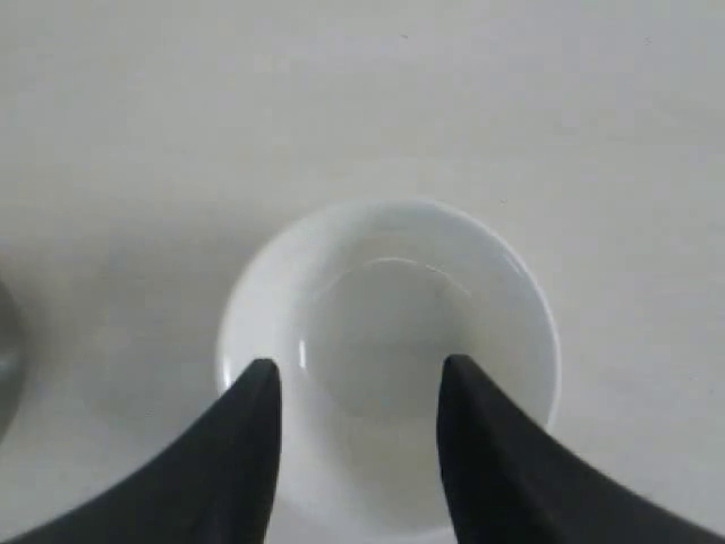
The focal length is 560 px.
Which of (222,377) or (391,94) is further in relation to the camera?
(391,94)

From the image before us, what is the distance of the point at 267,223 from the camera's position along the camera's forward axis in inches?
10.58

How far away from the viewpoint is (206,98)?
0.28m

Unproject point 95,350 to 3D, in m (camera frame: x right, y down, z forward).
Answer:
(-0.134, 0.051, 0.285)

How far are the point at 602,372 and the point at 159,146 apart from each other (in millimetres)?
232

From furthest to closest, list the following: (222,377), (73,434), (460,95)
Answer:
(73,434)
(460,95)
(222,377)

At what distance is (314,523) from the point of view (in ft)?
0.85

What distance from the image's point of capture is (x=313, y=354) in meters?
0.26

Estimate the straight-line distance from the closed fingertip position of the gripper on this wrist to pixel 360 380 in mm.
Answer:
139

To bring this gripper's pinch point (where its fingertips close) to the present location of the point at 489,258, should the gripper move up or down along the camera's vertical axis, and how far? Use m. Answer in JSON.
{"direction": "up", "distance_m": 0.028}

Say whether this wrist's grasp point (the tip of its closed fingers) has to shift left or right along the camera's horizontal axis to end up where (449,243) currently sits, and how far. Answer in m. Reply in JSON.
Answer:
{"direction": "right", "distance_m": 0.040}

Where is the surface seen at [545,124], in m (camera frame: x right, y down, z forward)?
(0.080, -0.055, 0.245)

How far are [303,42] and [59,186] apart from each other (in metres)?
0.15

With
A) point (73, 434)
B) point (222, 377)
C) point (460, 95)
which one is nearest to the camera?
point (222, 377)

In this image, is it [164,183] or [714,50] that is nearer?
[714,50]

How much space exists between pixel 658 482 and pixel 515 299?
3.63 inches

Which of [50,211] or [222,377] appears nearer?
[222,377]

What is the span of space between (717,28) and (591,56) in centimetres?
5.0

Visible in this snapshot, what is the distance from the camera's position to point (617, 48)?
24.0 centimetres

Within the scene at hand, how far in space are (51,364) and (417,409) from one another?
0.19 meters

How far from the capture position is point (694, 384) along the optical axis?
0.23 m

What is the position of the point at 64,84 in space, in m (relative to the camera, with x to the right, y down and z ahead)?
(-0.155, -0.086, 0.294)

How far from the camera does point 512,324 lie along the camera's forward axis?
9.61 inches

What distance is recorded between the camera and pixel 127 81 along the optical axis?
28.7cm

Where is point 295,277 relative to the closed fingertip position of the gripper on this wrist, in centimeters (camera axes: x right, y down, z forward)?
(-2.8, -2.0, 12.5)

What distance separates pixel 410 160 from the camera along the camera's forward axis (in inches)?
10.07

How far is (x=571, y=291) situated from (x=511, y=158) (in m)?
0.06
